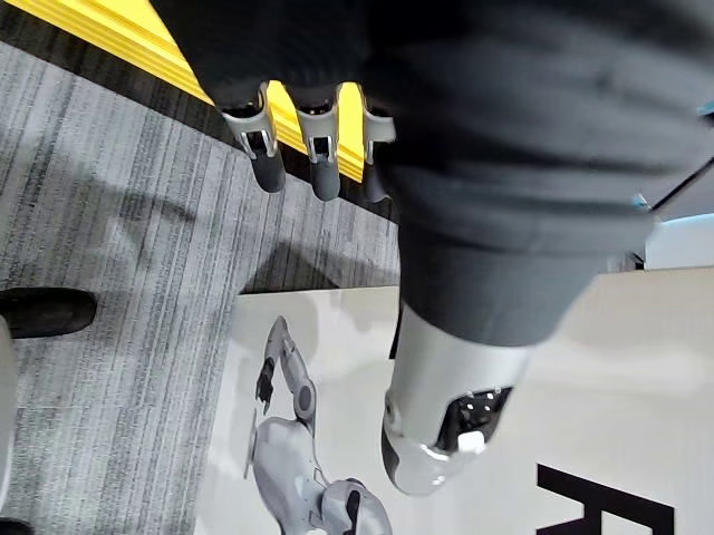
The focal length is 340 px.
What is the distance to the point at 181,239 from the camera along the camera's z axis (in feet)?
1.85

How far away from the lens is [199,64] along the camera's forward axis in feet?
0.24

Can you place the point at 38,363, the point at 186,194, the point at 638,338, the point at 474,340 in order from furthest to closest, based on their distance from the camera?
the point at 186,194, the point at 38,363, the point at 638,338, the point at 474,340

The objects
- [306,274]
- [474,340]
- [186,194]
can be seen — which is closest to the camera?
[474,340]

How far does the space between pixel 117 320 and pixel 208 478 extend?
0.29 meters

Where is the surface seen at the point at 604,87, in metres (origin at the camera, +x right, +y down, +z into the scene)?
(0.031, -0.025, 0.044)

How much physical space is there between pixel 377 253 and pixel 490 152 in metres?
0.78

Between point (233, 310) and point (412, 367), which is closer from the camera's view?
point (412, 367)

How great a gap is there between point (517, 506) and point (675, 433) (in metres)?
0.09

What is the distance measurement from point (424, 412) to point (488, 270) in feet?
0.18

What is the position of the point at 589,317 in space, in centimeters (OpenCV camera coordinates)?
(12.4, 2.3, 18.6)

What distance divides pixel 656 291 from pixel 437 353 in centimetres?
15.8

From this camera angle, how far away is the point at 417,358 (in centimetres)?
8.2

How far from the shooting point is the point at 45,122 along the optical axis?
46.8 cm

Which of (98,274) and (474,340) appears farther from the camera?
(98,274)

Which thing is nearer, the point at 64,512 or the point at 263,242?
the point at 64,512

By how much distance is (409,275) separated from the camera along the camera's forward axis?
73 millimetres

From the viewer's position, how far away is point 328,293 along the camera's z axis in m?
0.39

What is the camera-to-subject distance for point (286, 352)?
427mm

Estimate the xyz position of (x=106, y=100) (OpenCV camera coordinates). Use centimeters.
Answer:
(-40.3, -27.0, 51.5)

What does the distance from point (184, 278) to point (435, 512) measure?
1.653 ft

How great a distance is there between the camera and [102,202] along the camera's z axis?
50.5 centimetres

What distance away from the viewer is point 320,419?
34.6 cm
